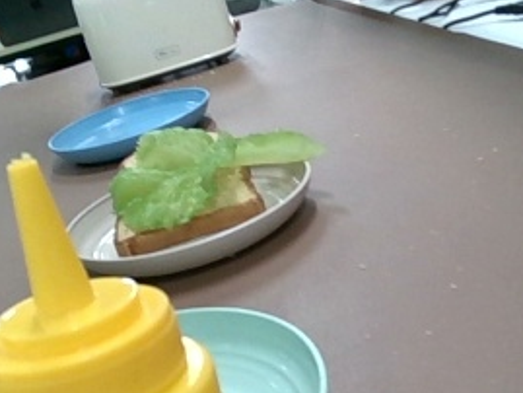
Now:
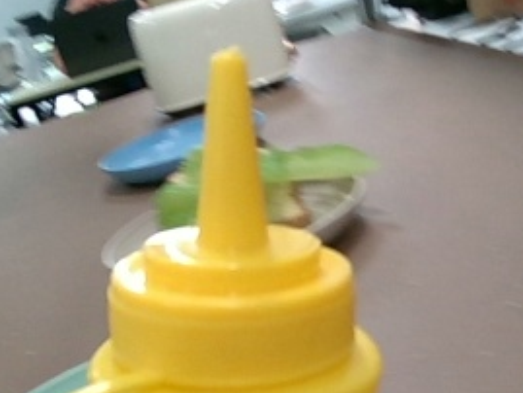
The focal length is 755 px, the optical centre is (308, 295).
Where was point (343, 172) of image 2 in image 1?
[290, 156]
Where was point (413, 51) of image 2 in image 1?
[355, 27]
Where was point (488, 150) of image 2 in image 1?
[429, 133]
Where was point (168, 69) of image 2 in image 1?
[110, 44]
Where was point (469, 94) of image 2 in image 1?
[410, 74]
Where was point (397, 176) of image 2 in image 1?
[343, 158]
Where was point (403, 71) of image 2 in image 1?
[346, 47]
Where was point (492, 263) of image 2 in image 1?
[434, 247]
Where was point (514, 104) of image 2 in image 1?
[453, 86]
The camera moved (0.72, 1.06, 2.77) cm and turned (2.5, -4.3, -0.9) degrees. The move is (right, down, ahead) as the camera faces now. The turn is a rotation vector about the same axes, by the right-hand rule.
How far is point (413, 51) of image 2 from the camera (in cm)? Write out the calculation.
Match in image 1: (355, 27)
Lens distortion: small
Corrected for the turn = (355, 27) rotated by (-2.5, 4.3, 0.9) degrees = (415, 63)
Disparity in y = 63 - 51 = 12 px
Pixels from centre = 63 - 295 = -232 px
Depth = (focal length × move down - pixels from centre × move ahead) / disparity = (755 × 1.06 - (-232) × 2.77) / 12 = (800.3 - (-642.64)) / 12 = 1442.94 / 12 = 120.2 cm
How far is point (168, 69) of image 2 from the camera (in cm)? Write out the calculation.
Match in image 1: (110, 44)
Lens distortion: small
Corrected for the turn = (110, 44) rotated by (-2.5, 4.3, 0.9) degrees = (175, 81)
Disparity in y = 81 - 69 = 12 px
Pixels from centre = 81 - 295 = -214 px
Depth = (focal length × move down - pixels from centre × move ahead) / disparity = (755 × 1.06 - (-214) × 2.77) / 12 = (800.3 - (-592.78)) / 12 = 1393.08 / 12 = 116.1 cm
